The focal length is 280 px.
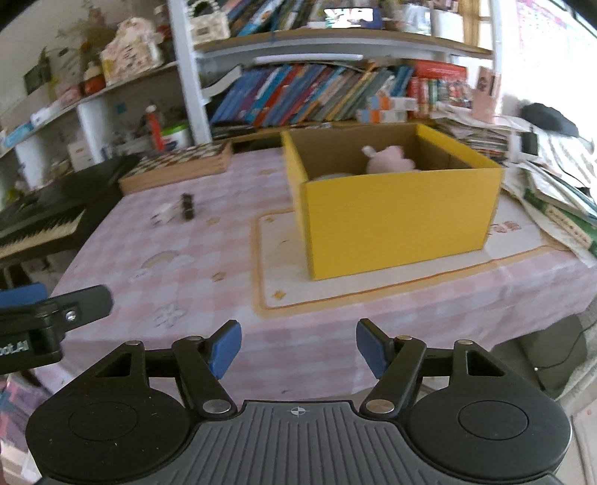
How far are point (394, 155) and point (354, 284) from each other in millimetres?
234

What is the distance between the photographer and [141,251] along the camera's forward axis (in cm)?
39.9

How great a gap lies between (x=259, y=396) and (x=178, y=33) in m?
0.828

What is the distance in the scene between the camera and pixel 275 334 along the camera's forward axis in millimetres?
272

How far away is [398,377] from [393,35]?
850 millimetres

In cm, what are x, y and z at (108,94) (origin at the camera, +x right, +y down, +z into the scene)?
(-73.7, -63.2, 74.4)

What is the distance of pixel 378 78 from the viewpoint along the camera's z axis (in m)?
0.707

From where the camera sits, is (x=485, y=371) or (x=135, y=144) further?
(x=135, y=144)

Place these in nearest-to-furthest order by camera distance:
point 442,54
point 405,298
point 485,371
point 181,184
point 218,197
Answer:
1. point 485,371
2. point 405,298
3. point 218,197
4. point 181,184
5. point 442,54

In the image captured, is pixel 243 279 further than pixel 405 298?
Yes

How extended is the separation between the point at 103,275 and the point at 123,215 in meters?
0.213

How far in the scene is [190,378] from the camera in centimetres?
6.7

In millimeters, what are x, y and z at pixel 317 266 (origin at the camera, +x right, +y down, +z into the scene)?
(19, 9, 300)

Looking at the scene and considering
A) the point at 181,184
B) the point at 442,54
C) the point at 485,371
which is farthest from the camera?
the point at 442,54

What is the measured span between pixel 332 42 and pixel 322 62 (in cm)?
7.8

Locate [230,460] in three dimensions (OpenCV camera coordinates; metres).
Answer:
(-0.013, 0.037, 0.041)

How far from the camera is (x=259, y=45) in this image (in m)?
0.648

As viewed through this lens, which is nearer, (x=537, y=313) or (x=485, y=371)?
(x=485, y=371)

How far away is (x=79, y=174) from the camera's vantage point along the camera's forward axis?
27.21 inches

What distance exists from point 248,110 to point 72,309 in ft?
2.587

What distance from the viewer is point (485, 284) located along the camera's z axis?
0.279 m

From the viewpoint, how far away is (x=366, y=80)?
71.0 centimetres

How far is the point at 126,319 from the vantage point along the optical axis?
28.9 centimetres
